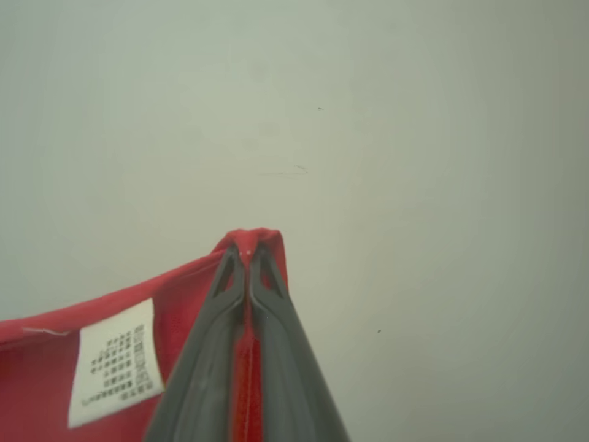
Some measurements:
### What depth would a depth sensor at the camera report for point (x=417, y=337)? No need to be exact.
Around 22 inches

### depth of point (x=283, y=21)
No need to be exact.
Around 21 inches

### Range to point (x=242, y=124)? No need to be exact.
Around 22 inches

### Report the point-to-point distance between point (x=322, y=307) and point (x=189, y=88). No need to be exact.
Around 19 inches

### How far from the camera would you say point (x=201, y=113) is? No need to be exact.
Around 22 inches

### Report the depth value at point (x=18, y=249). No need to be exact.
Around 20 inches

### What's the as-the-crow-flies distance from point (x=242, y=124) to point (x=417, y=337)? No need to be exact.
Around 20 inches

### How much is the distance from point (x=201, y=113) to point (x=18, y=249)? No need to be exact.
Around 17 inches

